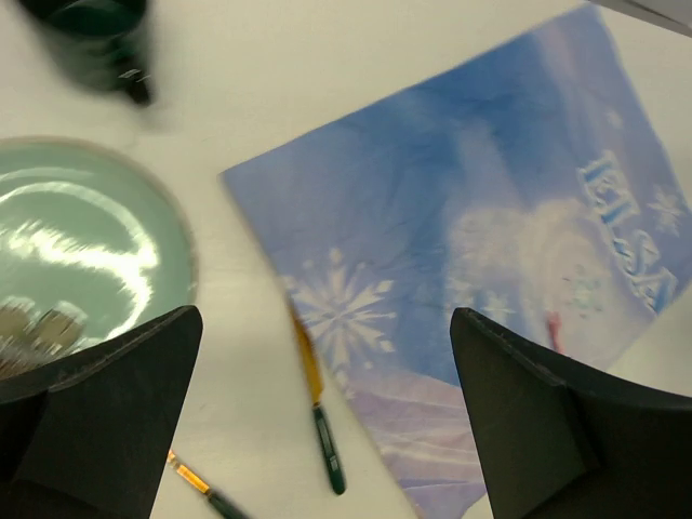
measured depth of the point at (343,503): 38.5 cm
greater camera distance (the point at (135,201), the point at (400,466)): the point at (400,466)
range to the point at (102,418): 8.8 cm
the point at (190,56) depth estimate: 37.4 cm
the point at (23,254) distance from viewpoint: 31.5 cm
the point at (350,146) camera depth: 42.0 cm
